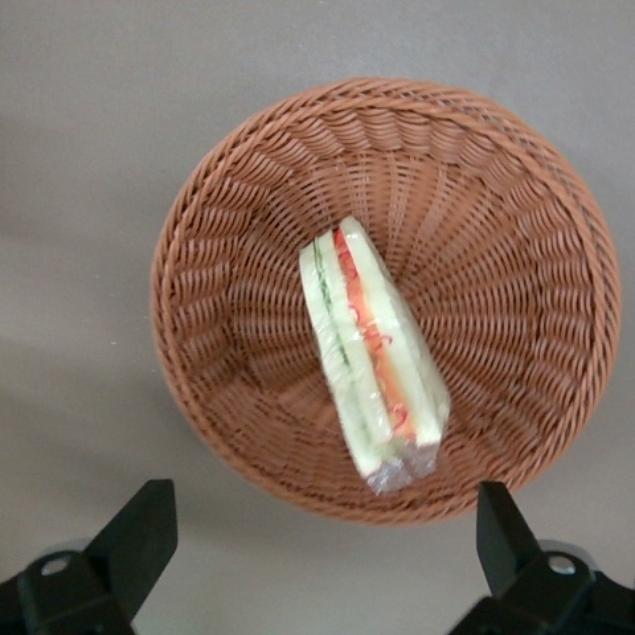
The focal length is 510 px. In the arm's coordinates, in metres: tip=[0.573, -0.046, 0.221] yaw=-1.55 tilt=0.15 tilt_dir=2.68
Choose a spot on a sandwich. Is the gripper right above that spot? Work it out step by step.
Sandwich: pixel (368, 349)
Going straight down, the gripper lands at: (360, 352)
Gap right in the picture ~ 0.004 m
Gap up in the picture ~ 0.001 m
Picture right, in the arm's axes = (cos(yaw), sin(yaw)) = (cos(-1.55), sin(-1.55)) = (0.021, -1.000)
Picture up, in the arm's axes = (-sin(yaw), cos(yaw)) = (1.000, 0.021)
Move = gap right * picture right + gap up * picture up = 0.004 * (0.021, -1.000) + 0.001 * (1.000, 0.021) = (0.001, -0.004) m
New position = tip + move = (0.573, -0.046) + (0.001, -0.004) = (0.574, -0.050) m
Distance to move = sqrt(0.001**2 + (-0.004)**2) = 0.004 m
Lined up (within 0.02 m)? 0.004 < 0.02, so yes
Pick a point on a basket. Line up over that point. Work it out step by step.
Basket: pixel (208, 253)
Going straight down, the gripper lands at: (360, 352)
Gap right in the picture ~ -0.103 m
Gap up in the picture ~ 0.045 m
Picture right, in the arm's axes = (cos(yaw), sin(yaw)) = (cos(-1.55), sin(-1.55)) = (0.021, -1.000)
Picture up, in the arm's axes = (-sin(yaw), cos(yaw)) = (1.000, 0.021)
Move = gap right * picture right + gap up * picture up = -0.103 * (0.021, -1.000) + 0.045 * (1.000, 0.021) = (0.043, 0.104) m
New position = tip + move = (0.573, -0.046) + (0.043, 0.104) = (0.616, 0.058) m
Distance to move = sqrt(0.043**2 + 0.104**2) = 0.113 m
Lined up before moving (within 0.02 m)? 0.113 >= 0.02, so no
